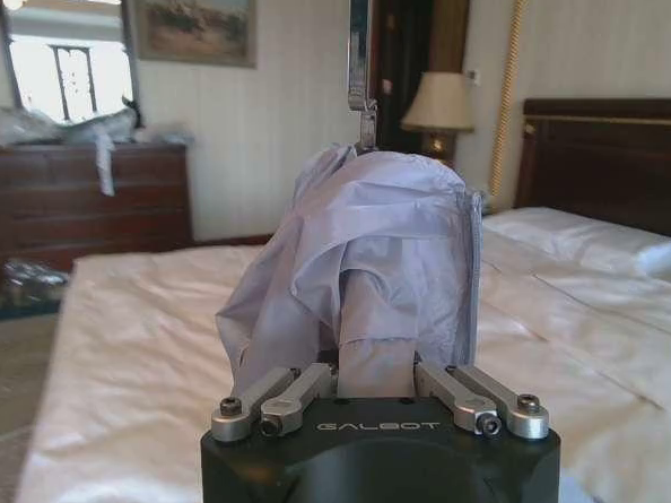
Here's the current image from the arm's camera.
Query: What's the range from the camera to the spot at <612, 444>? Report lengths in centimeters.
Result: about 72.5 cm
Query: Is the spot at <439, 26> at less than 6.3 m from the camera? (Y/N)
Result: Y
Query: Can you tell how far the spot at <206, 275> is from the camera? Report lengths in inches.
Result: about 55.3 in
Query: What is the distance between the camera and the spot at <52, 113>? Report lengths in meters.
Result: about 2.839 m
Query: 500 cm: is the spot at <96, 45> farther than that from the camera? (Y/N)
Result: N
